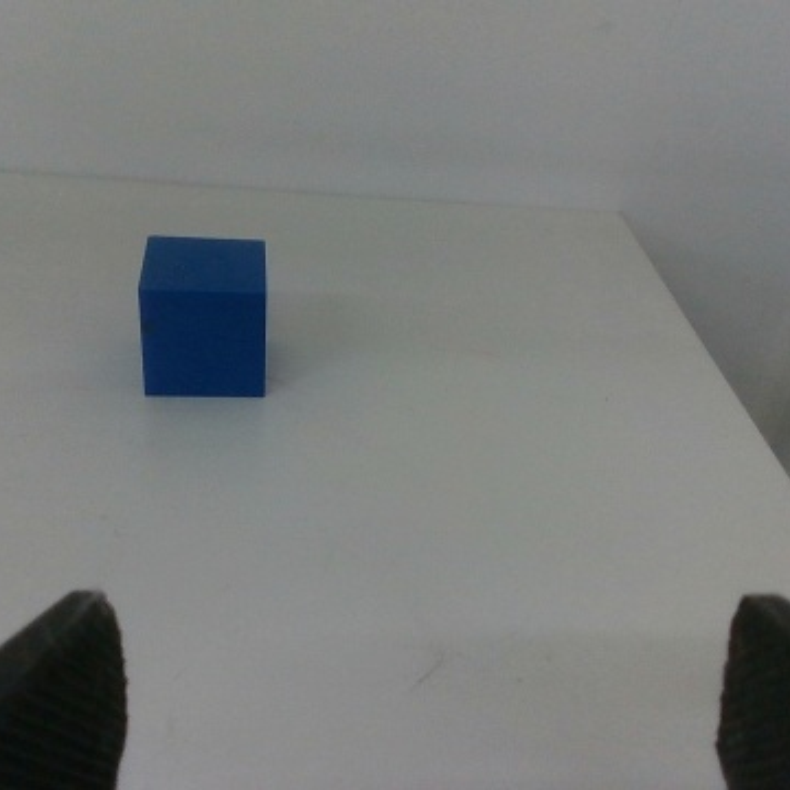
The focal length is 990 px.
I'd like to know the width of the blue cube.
Roughly 5.0cm
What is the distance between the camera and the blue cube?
Roughly 42.1cm
